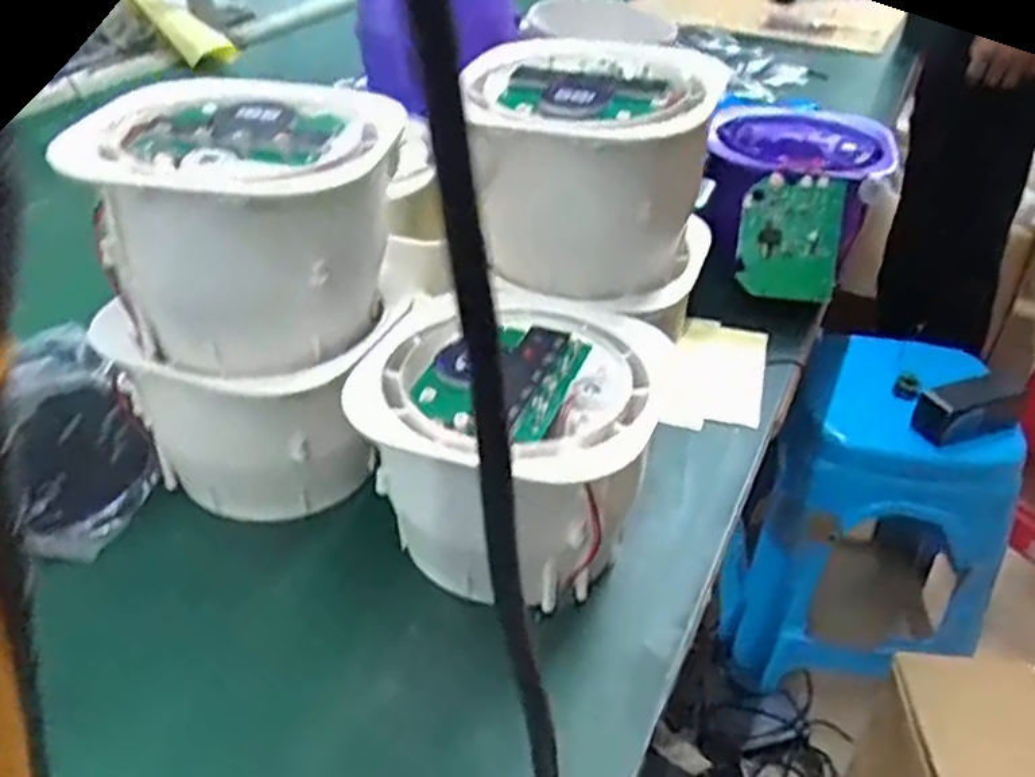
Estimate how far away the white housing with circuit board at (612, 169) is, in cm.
46.8
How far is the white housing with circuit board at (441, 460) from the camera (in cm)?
43.0
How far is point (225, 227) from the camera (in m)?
0.36
